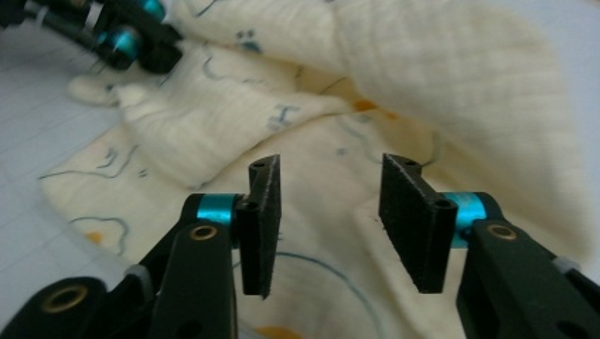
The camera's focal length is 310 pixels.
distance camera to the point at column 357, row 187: 151 mm.
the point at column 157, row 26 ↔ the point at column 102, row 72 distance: 50 mm.
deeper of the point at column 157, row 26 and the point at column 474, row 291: The point at column 157, row 26.
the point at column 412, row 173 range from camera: 89 mm.
